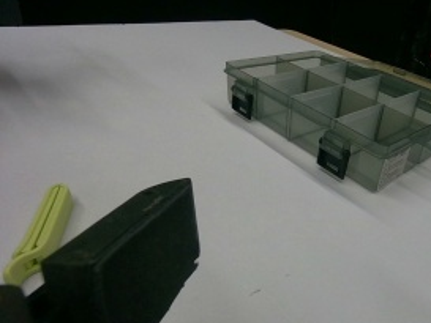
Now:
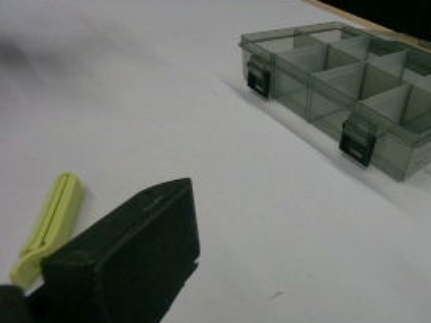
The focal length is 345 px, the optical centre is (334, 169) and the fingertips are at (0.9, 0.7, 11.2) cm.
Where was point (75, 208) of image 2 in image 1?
[65, 217]
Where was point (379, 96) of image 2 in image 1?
[353, 115]
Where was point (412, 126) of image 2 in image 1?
[385, 142]
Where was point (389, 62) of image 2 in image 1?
[363, 85]
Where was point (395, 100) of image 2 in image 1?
[369, 118]
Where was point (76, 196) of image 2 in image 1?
[67, 205]
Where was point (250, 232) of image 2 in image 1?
[232, 237]
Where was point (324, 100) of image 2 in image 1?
[303, 119]
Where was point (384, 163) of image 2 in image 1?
[358, 175]
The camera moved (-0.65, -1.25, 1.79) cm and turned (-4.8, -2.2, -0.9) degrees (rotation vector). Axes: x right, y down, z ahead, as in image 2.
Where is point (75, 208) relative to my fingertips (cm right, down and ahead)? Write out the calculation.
In image 1: (65, 217)
Lens distortion: small
Corrected for the turn = (65, 217) rotated by (4.8, 2.2, 0.9) degrees = (87, 183)
Parallax in y = 183 - 208 = -25 px
Pixels from centre = 183 - 169 = 14 px
Depth = (focal length * move down - pixels from centre * move ahead) / parallax = (345 * (-1.25) - 14 * 1.79) / (-25) = (-431.25 - 25.06) / (-25) = -456.31 / (-25) = 18.3 cm
Right of the camera = (x - centre x) * depth / focal length = (75 - 334) * 18.3 / 345 = -13.7 cm
Down from the camera = (y - centre y) * depth / focal length = (208 - 169) * 18.3 / 345 = 2.1 cm
From the fingertips = (right, down, depth) - fingertips = (-13.7, 2.1, 18.3) - (0.9, 0.7, 11.2) = (-14.6, 1.4, 7.1) cm
Between the fingers? no
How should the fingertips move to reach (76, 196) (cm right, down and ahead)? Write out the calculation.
In image 1: (67, 205)
Lens distortion: small
Corrected for the turn = (67, 205) rotated by (4.8, 2.2, 0.9) degrees = (88, 171)
Parallax in y = 171 - 196 = -25 px
Pixels from centre = 171 - 169 = 2 px
Depth = (focal length * move down - pixels from centre * move ahead) / parallax = (345 * (-1.25) - 2 * 1.79) / (-25) = (-431.25 - 3.58) / (-25) = -434.83 / (-25) = 17.4 cm
Right of the camera ≈ -13.2 cm
Down from the camera ≈ 1.4 cm
From the fingertips = (right, down, depth) - fingertips = (-13.2, 1.4, 17.4) - (0.9, 0.7, 11.2) = (-14.1, 0.7, 6.2) cm
Between the fingers? no
